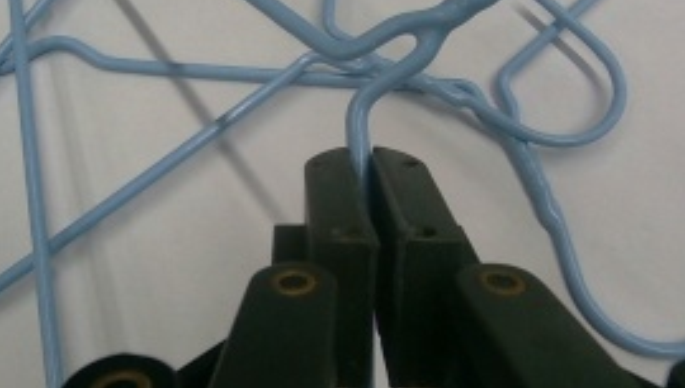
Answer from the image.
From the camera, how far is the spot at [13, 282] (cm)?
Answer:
16.0
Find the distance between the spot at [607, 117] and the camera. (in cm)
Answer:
18.9
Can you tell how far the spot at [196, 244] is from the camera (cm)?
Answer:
16.8
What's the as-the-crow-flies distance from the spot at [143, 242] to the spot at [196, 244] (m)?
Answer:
0.017
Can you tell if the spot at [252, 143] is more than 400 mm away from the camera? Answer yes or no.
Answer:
No
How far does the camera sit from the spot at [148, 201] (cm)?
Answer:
17.2
